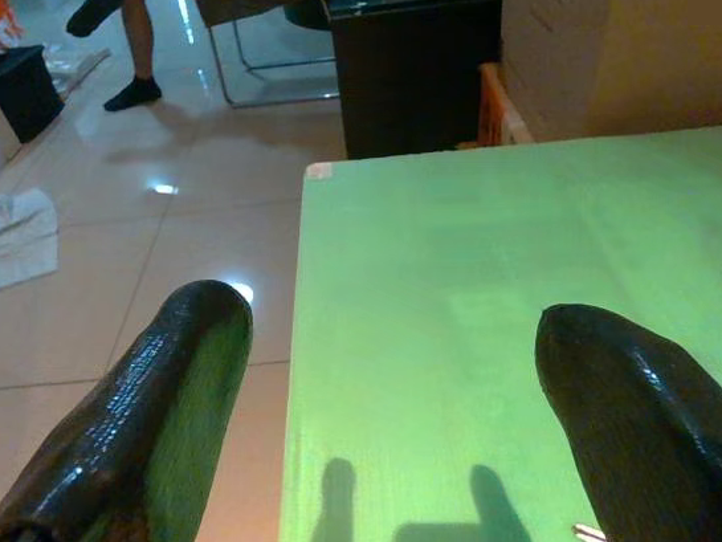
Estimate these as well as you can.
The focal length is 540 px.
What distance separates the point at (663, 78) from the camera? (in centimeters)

50.4 centimeters

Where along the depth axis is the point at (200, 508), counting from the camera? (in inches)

3.2 inches

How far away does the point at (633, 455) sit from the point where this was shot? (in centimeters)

7.4 centimeters

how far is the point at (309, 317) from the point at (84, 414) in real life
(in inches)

11.7 inches

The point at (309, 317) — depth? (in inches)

14.2 inches

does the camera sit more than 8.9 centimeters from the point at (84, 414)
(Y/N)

N

